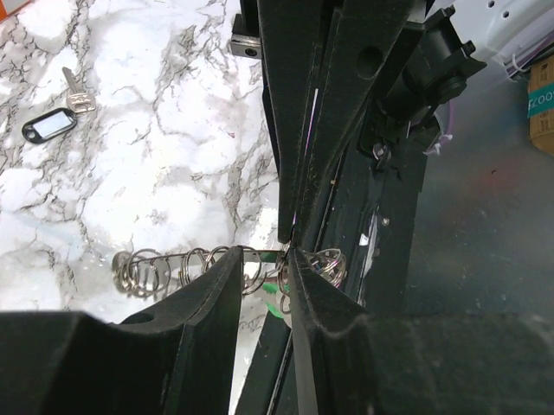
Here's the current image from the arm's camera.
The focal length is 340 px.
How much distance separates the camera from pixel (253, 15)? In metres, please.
roughly 0.144 m

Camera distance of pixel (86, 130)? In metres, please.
roughly 0.334 m

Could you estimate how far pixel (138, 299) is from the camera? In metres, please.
roughly 0.309 m

